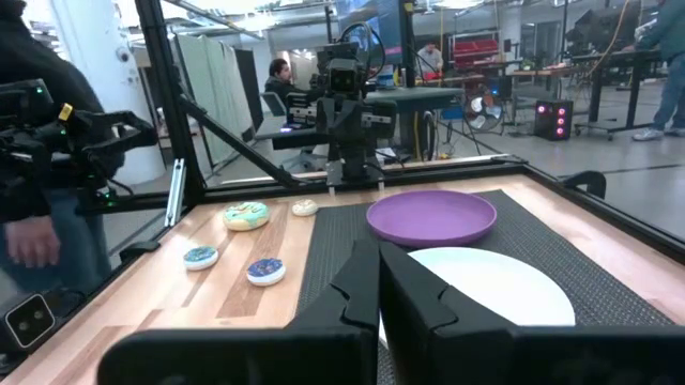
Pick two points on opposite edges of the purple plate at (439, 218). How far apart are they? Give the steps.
Physical span ≈ 19.2 cm
Edge pixels: (367, 219), (496, 219)
Span in the image = 496 - 367 = 129 px
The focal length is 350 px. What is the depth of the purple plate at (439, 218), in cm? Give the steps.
Distance = focal length * physical span / span in the image = 350 * 19.2 / 129 = 52.1 cm
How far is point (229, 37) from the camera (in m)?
3.833
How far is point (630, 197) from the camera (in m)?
2.266
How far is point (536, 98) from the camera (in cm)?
374.4
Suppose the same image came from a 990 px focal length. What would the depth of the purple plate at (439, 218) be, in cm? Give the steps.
Distance = focal length * physical span / span in the image = 990 * 19.2 / 129 = 147.3 cm
